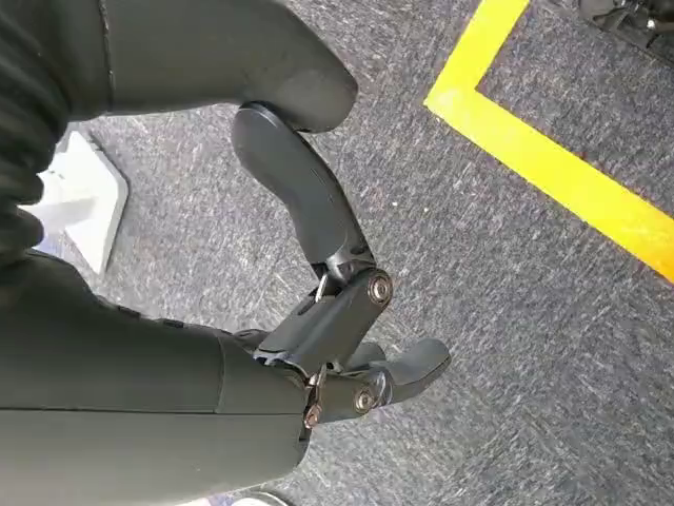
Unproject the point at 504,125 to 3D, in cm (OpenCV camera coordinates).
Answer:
(21.6, -16.3, 57.4)

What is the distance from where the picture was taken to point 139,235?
3.692 ft

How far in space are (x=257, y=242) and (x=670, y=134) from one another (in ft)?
2.203

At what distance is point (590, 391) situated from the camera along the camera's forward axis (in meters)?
0.562

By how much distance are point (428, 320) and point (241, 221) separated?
42.3cm

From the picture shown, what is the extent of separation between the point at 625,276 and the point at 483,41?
340 millimetres

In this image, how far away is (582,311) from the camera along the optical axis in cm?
55.2

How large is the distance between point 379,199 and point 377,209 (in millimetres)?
15

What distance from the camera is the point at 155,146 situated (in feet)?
3.351

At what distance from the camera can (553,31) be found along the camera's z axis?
524 mm

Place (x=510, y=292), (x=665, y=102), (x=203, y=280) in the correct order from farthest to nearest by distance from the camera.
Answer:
1. (x=203, y=280)
2. (x=510, y=292)
3. (x=665, y=102)

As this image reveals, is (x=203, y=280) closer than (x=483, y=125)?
No

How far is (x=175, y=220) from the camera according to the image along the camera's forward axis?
3.384 feet

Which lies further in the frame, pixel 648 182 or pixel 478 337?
pixel 478 337

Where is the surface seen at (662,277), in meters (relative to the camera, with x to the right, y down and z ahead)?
(0.370, 0.028, 0.495)

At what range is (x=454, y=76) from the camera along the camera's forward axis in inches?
23.73

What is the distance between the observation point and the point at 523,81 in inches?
21.76

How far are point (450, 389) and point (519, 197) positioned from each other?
0.307 m

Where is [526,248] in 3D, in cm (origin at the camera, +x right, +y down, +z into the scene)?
(24.7, -0.6, 58.2)

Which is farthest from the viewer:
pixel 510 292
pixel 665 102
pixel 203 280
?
pixel 203 280

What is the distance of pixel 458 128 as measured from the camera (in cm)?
61.1

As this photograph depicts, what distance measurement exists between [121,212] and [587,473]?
3.602 feet
